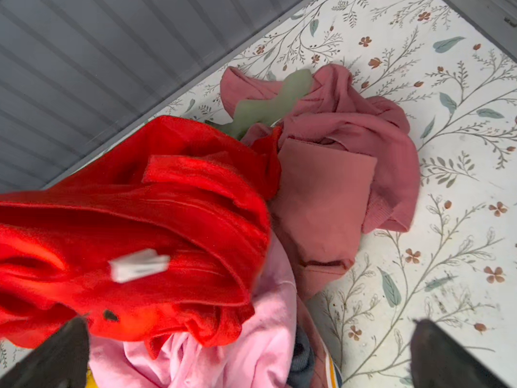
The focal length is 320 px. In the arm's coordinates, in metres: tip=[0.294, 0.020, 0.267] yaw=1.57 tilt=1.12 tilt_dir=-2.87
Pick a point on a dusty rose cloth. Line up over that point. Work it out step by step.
Dusty rose cloth: at (317, 207)
Where the gripper would land: (390, 363)
Offset right in the picture ≈ -0.030 m
Offset up in the picture ≈ 0.119 m
Picture right, in the arm's axes = (cos(yaw), sin(yaw)) = (cos(1.57), sin(1.57)) = (0.001, 1.000)
Picture up, in the arm's axes = (-sin(yaw), cos(yaw)) = (-1.000, 0.001)
Move = offset right × picture right + offset up × picture up = -0.030 × (0.001, 1.000) + 0.119 × (-1.000, 0.001) = (-0.119, -0.030) m
Goal = tip + move = (0.294, 0.020) + (-0.119, -0.030) = (0.175, -0.010) m
Distance to move = √((-0.119)² + (-0.030)²) = 0.123 m
Lined up before moving (within 0.02 m)? 0.123 ≥ 0.02, so no
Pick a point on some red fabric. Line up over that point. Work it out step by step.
Red fabric: at (2, 259)
Where the gripper would land: (390, 363)
Offset right in the picture ≈ -0.141 m
Offset up in the picture ≈ 0.040 m
Picture right, in the arm's axes = (cos(yaw), sin(yaw)) = (cos(1.57), sin(1.57)) = (0.001, 1.000)
Picture up, in the arm's axes = (-sin(yaw), cos(yaw)) = (-1.000, 0.001)
Move = offset right × picture right + offset up × picture up = -0.141 × (0.001, 1.000) + 0.040 × (-1.000, 0.001) = (-0.040, -0.141) m
Goal = tip + move = (0.294, 0.020) + (-0.040, -0.141) = (0.254, -0.121) m
Distance to move = √((-0.040)² + (-0.141)²) = 0.147 m
Lined up before moving (within 0.02 m)? 0.147 ≥ 0.02, so no
